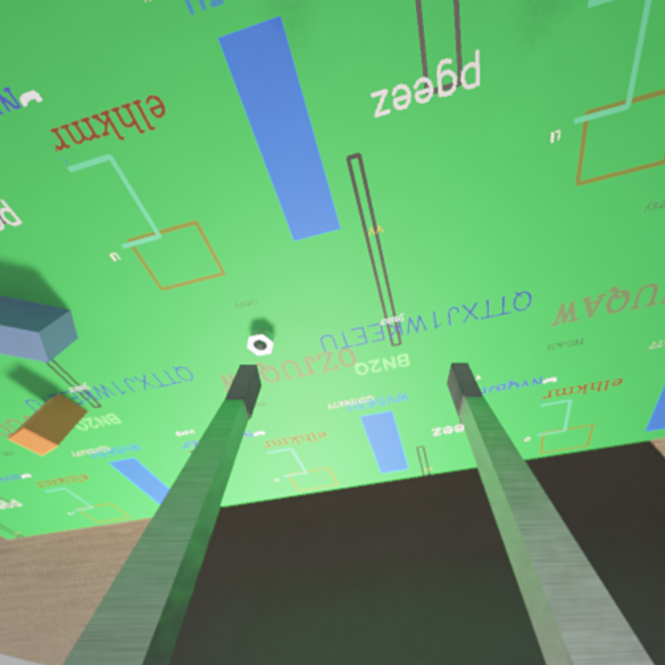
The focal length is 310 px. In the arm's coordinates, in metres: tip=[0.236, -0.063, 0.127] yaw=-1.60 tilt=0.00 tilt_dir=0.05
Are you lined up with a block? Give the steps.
Block: pixel (28, 329)
Going straight down, the gripper lands at: (353, 278)
Offset right in the picture ≈ -0.233 m
Offset up in the picture ≈ -0.023 m
Picture right, in the arm's axes = (cos(yaw), sin(yaw)) = (cos(-1.60), sin(-1.60)) = (-0.029, -1.000)
Picture up, in the arm's axes = (-sin(yaw), cos(yaw)) = (1.000, -0.029)
Move = offset right × picture right + offset up × picture up = -0.233 × (-0.029, -1.000) + (-0.023) × (1.000, -0.029) = (-0.016, 0.234) m
Target = tip + move = (0.236, -0.063) + (-0.016, 0.234) = (0.220, 0.171) m
Length of the move = √((-0.016)² + 0.234²) = 0.235 m
Lined up (within 0.02 m)? 0.235 ≥ 0.02, so no
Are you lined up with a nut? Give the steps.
Nut: pixel (258, 345)
Going straight down, the gripper lands at: (353, 278)
Offset right in the picture ≈ -0.082 m
Offset up in the picture ≈ -0.060 m
Picture right, in the arm's axes = (cos(yaw), sin(yaw)) = (cos(-1.60), sin(-1.60)) = (-0.029, -1.000)
Picture up, in the arm's axes = (-sin(yaw), cos(yaw)) = (1.000, -0.029)
Move = offset right × picture right + offset up × picture up = -0.082 × (-0.029, -1.000) + (-0.060) × (1.000, -0.029) = (-0.058, 0.084) m
Target = tip + move = (0.236, -0.063) + (-0.058, 0.084) = (0.178, 0.021) m
Length of the move = √((-0.058)² + 0.084²) = 0.102 m
Lined up (within 0.02 m)? 0.102 ≥ 0.02, so no
